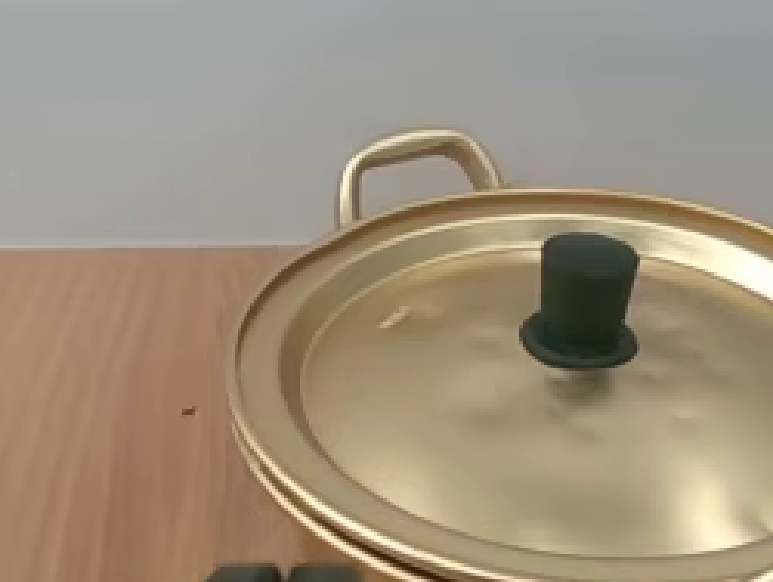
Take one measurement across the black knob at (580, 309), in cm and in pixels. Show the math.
Real size: about 3.1 cm
Edge pixels: (578, 370), (583, 234)
Size in the image = sqrt((583 - 578)^2 + (370 - 234)^2) = 136 px
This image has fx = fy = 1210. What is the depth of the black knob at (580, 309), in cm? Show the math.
Depth = focal length * real size / size in the image = 1210 * 3.1 / 136 = 27.6 cm
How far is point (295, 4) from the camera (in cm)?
44.4
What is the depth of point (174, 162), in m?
0.475
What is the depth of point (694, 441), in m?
0.258
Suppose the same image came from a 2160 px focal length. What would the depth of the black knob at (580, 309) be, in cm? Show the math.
Depth = focal length * real size / size in the image = 2160 * 3.1 / 136 = 49.2 cm
